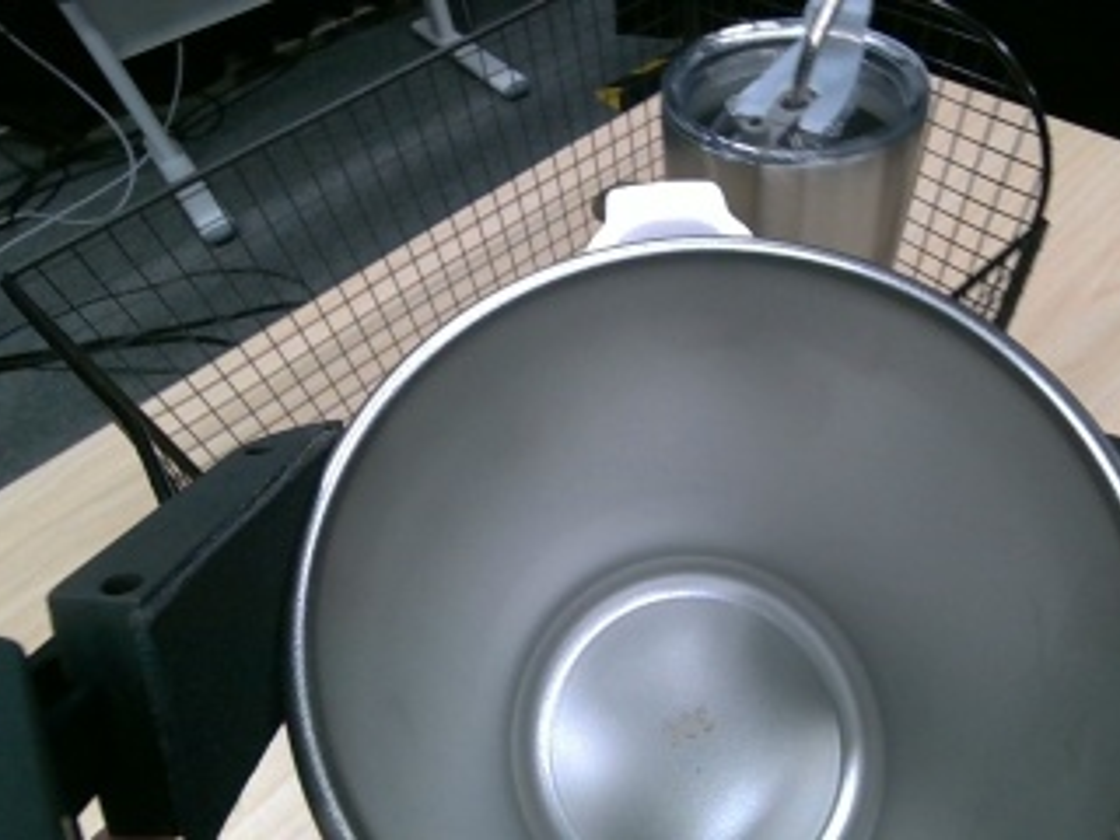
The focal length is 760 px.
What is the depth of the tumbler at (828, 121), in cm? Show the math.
True size ≈ 8.4 cm
Edges: (662, 84), (922, 143)
Size in pixels = √((922 − 662)² + (143 − 84)²) = 267 px
Distance from the camera = focal length × true size ÷ size in pixels = 760 × 8.4 ÷ 267 = 23.9 cm
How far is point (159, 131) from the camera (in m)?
1.694
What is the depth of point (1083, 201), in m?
0.460
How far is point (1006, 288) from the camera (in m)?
0.337
